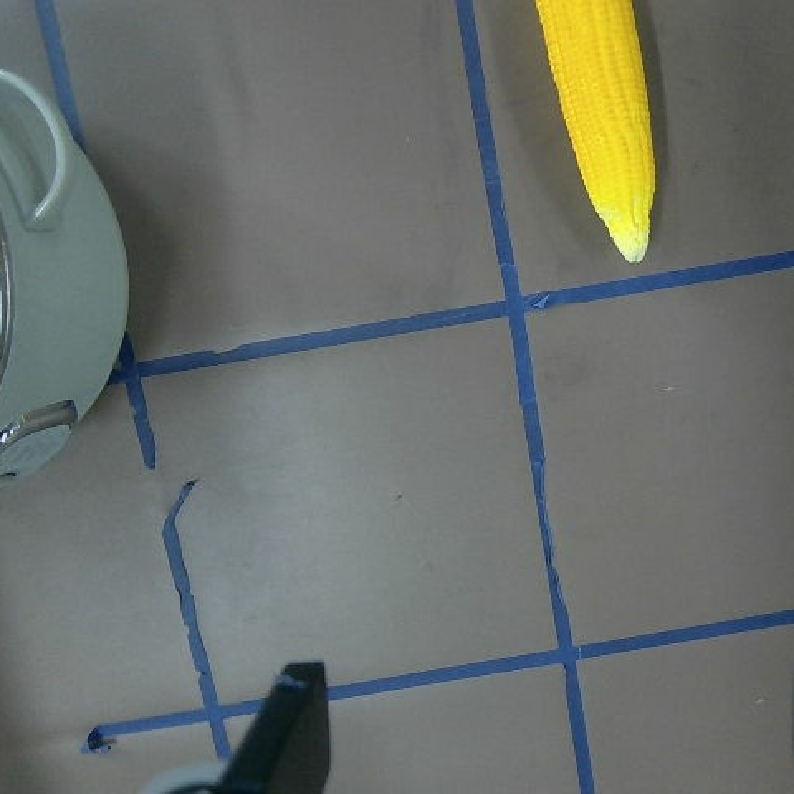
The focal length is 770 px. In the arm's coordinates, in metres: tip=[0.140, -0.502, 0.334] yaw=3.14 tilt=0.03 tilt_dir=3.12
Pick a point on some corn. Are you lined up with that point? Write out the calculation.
Corn: at (589, 33)
Where the gripper would land: (506, 435)
Error right in the image ≈ 0.049 m
Error up in the image ≈ 0.226 m
Image right, in the arm's axes = (cos(yaw), sin(yaw)) = (cos(3.14), sin(3.14)) = (-1.000, 0.002)
Image up, in the arm's axes = (-sin(yaw), cos(yaw)) = (-0.002, -1.000)
Move = error right × image right + error up × image up = 0.049 × (-1.000, 0.002) + 0.226 × (-0.002, -1.000) = (-0.049, -0.226) m
Target = tip + move = (0.140, -0.502) + (-0.049, -0.226) = (0.091, -0.728) m
Distance to move = √((-0.049)² + (-0.226)²) = 0.231 m
Lined up (within 0.02 m)? 0.231 ≥ 0.02, so no
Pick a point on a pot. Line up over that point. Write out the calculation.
Pot: at (45, 252)
Where the gripper would land: (506, 435)
Error right in the image ≈ -0.219 m
Error up in the image ≈ 0.113 m
Image right, in the arm's axes = (cos(yaw), sin(yaw)) = (cos(3.14), sin(3.14)) = (-1.000, 0.002)
Image up, in the arm's axes = (-sin(yaw), cos(yaw)) = (-0.002, -1.000)
Move = error right × image right + error up × image up = -0.219 × (-1.000, 0.002) + 0.113 × (-0.002, -1.000) = (0.219, -0.113) m
Target = tip + move = (0.140, -0.502) + (0.219, -0.113) = (0.359, -0.615) m
Distance to move = √(0.219² + (-0.113)²) = 0.246 m
Already lined up (within 0.02 m)? 0.246 ≥ 0.02, so no
